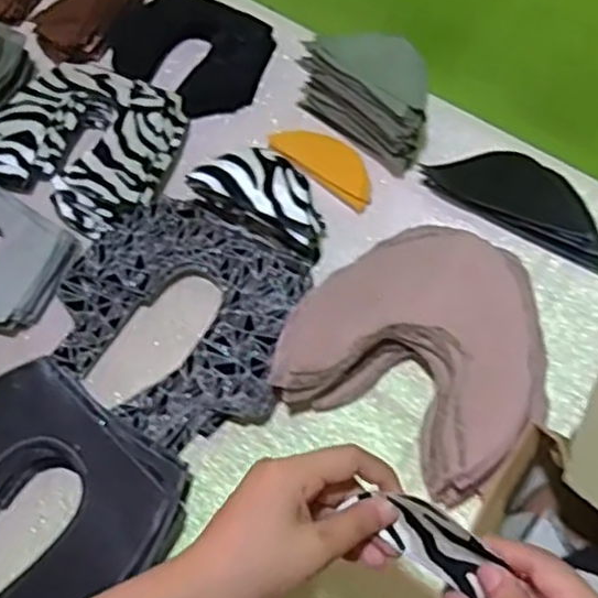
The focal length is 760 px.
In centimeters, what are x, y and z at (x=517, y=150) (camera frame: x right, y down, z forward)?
(19.1, -13.2, 67.9)

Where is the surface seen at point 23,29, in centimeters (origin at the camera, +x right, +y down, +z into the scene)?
(-29.1, -28.5, 77.6)

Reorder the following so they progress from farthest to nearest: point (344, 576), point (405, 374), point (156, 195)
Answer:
point (156, 195)
point (405, 374)
point (344, 576)

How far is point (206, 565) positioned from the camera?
368 mm

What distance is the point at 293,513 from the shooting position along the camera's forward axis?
38.0 centimetres

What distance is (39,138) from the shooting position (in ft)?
2.198

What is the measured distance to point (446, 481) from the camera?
527 mm

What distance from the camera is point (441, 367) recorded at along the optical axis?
57.0 cm

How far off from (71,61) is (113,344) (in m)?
0.310

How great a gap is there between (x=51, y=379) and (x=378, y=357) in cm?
24.9

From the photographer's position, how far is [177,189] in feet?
2.259

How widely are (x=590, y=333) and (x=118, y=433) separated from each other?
37.5cm

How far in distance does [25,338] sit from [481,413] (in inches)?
14.51

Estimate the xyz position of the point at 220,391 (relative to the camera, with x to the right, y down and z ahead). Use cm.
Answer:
(-6.0, 6.9, 57.4)

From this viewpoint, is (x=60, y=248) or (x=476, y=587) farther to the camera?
(x=60, y=248)

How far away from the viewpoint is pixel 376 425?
1.933 feet

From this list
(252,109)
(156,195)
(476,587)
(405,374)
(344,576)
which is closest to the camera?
(476,587)

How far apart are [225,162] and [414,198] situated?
6.83 inches

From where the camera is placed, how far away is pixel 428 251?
1.959 feet

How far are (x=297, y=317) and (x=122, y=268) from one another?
15.4 cm

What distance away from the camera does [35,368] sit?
0.569 metres

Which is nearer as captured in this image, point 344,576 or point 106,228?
point 344,576
